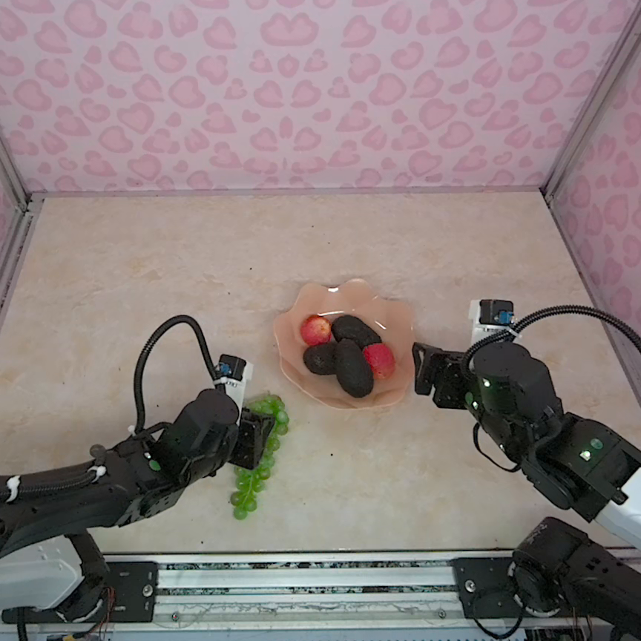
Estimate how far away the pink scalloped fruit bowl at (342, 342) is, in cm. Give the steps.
Edge pixels: (332, 406), (351, 278)
Real span ≈ 23.2 cm
Span in pixels = √((351 - 332)² + (406 - 278)²) = 129 px
Focal length ≈ 560 px
Distance from the camera = focal length · real span / span in pixels = 560 · 23.2 / 129 = 100.7 cm
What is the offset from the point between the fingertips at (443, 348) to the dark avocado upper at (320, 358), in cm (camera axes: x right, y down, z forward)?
-15.9, 4.3, 13.2
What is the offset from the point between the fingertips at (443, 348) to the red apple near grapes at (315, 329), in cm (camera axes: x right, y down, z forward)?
-16.3, -0.1, 16.2
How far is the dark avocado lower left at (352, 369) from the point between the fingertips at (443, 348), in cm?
15.5
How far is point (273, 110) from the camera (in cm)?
111.1
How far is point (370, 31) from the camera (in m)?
0.991
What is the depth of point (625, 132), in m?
1.033
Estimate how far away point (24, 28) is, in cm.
97.4
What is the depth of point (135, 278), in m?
1.095
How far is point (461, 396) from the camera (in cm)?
68.3
